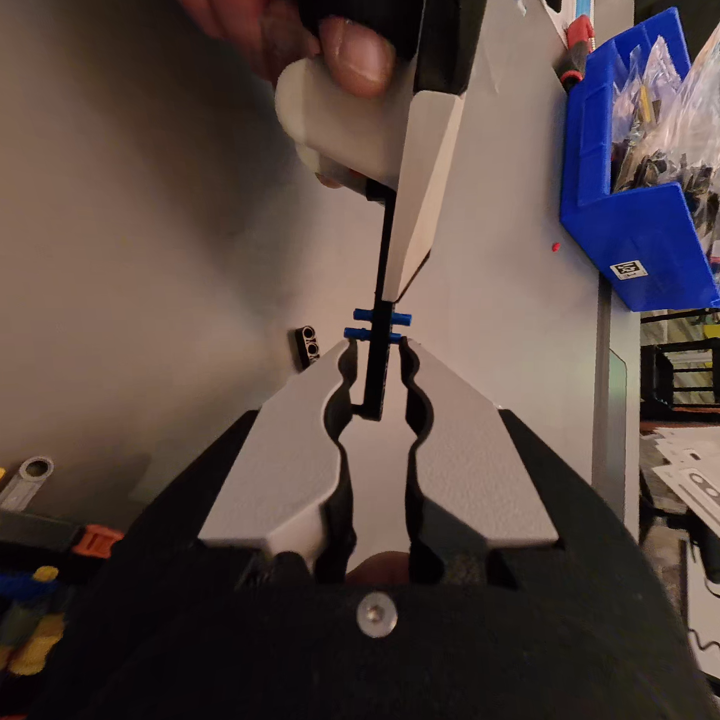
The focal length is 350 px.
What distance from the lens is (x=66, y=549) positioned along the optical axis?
0.112 m

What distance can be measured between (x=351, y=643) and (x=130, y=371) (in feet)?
0.415

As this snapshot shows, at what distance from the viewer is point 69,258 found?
0.128m

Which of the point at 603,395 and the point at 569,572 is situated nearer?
the point at 569,572

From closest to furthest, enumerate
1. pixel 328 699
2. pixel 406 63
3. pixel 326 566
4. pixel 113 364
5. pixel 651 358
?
1. pixel 328 699
2. pixel 406 63
3. pixel 113 364
4. pixel 326 566
5. pixel 651 358

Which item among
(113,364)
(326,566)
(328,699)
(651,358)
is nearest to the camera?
(328,699)

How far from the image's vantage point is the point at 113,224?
5.37 inches

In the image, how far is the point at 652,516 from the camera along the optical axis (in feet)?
6.706

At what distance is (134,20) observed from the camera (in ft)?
0.486

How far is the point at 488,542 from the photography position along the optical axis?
2.36 inches

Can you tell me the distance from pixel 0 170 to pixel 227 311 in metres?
0.077

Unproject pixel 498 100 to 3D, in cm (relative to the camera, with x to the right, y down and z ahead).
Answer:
(12.8, -23.6, 32.0)

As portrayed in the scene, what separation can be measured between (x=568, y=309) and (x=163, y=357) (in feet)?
1.290

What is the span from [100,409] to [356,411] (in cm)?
9.1

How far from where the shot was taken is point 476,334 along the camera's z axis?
0.268 meters

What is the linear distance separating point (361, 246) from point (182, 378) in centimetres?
12.1

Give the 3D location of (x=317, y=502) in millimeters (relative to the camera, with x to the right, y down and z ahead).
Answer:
(-8, 28, 68)

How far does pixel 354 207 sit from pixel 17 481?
187 mm

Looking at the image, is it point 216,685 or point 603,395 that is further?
point 603,395

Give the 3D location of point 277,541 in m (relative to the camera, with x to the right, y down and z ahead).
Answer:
(-0.015, 0.033, 0.063)

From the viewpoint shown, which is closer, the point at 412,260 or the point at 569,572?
the point at 569,572

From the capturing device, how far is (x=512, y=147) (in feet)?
1.076

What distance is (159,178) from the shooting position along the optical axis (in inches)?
5.79
